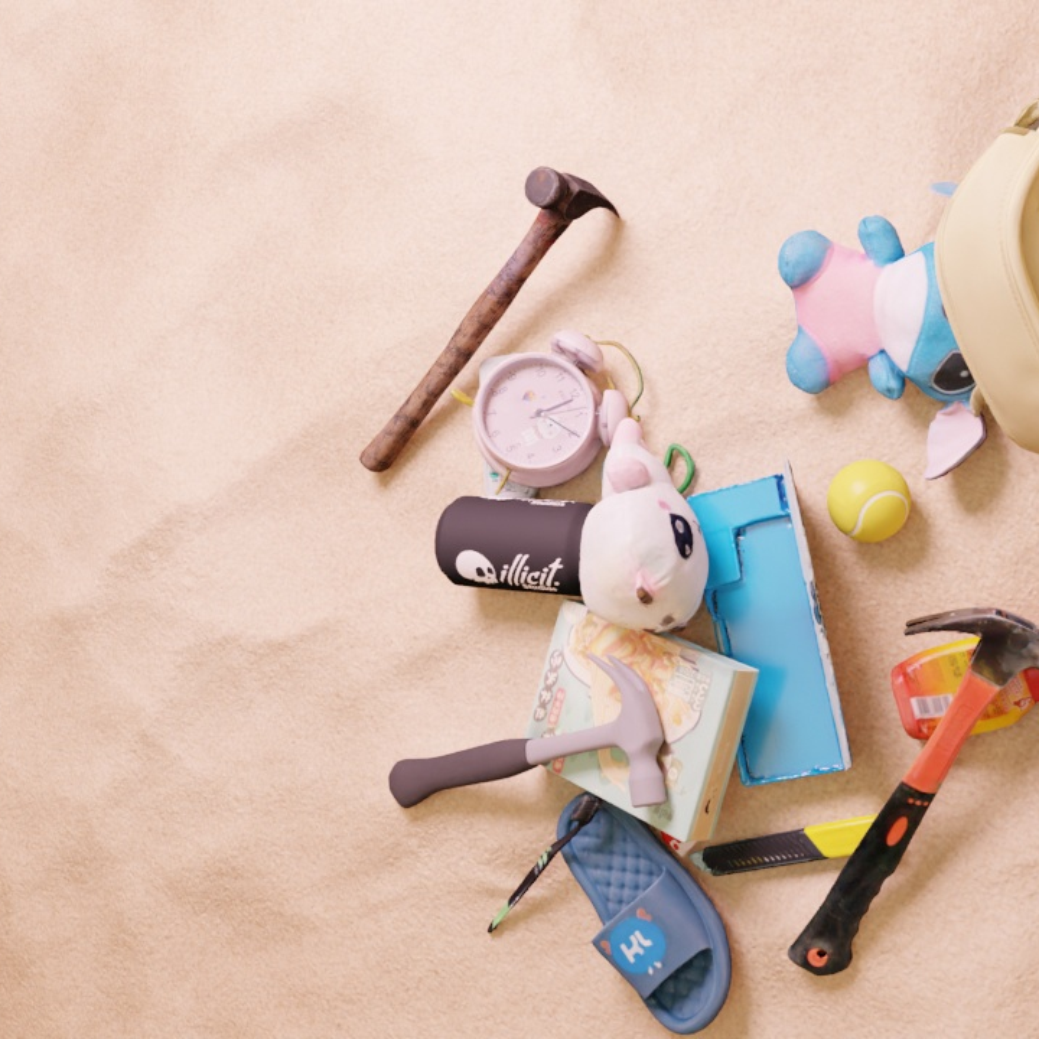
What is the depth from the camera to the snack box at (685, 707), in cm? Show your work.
Edges: (535, 695), (735, 764)
True size across the line of sight ≈ 17.3 cm
Size in the image = √((735 − 535)² + (764 − 695)²) = 212 px
Focal length ≈ 1320 px
Distance = focal length × true size ÷ size in the image = 1320 × 17.3 ÷ 212 = 107.7 cm
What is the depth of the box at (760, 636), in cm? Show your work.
Edges: (737, 484), (797, 777)
True size across the line of sight ≈ 23.5 cm
Size in the image = √((797 − 737)² + (777 − 484)²) = 299 px
Distance = focal length × true size ÷ size in the image = 1320 × 23.5 ÷ 299 = 103.7 cm
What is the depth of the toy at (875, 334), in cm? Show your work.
Edges: (860, 221), (939, 476)
True size across the line of sight ≈ 20.9 cm
Size in the image = √((939 − 860)² + (476 − 221)²) = 267 px
Distance = focal length × true size ÷ size in the image = 1320 × 20.9 ÷ 267 = 103.3 cm
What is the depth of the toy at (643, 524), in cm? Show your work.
Edges: (635, 419), (635, 630)
True size across the line of sight ≈ 16.9 cm
Size in the image = 630 − 419 = 211 px
Distance = focal length × true size ÷ size in the image = 1320 × 16.9 ÷ 211 = 105.7 cm
